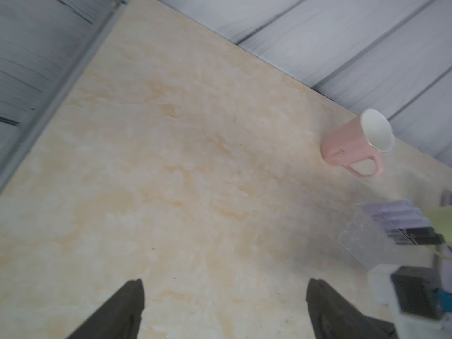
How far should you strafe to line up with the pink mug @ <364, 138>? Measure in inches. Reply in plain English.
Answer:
I need to move sideways to line up with the pink mug @ <364, 138>, and the move is 10.3 in to the right.
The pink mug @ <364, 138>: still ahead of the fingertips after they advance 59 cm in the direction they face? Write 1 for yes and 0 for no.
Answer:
0
